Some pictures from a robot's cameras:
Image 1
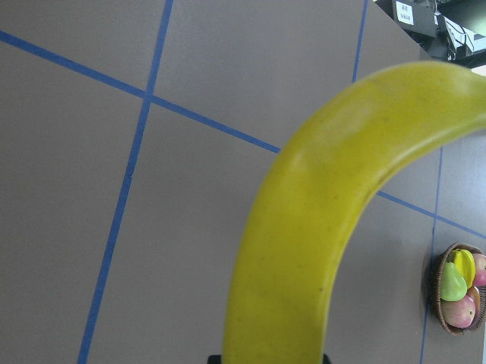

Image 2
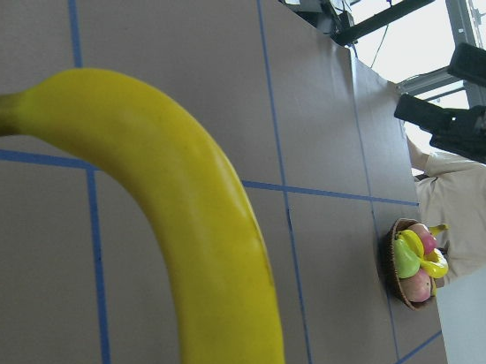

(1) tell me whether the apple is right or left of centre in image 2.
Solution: right
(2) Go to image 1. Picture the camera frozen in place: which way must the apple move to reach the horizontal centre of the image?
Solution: left
